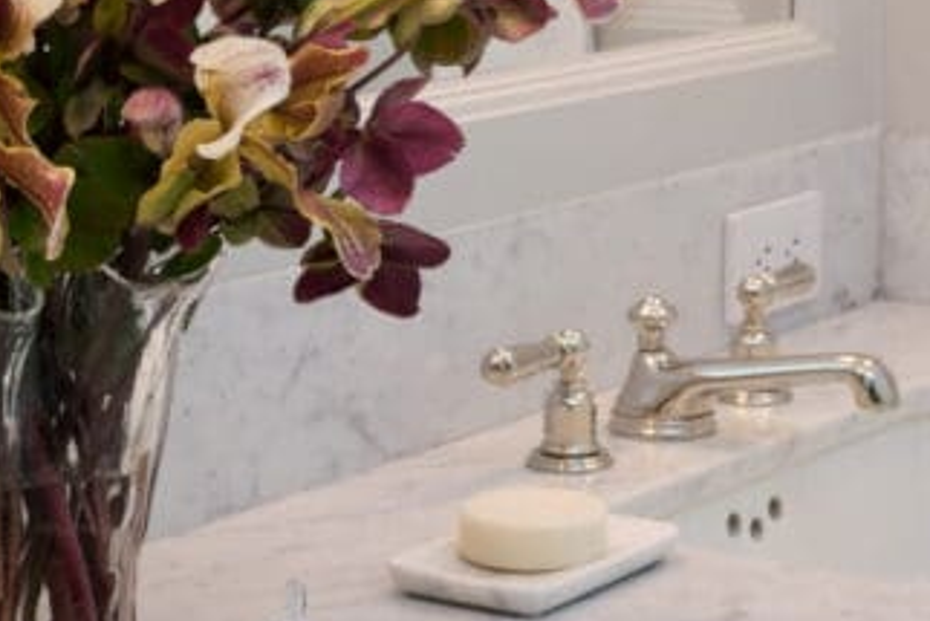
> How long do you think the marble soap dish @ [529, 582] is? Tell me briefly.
close to 0.4 feet
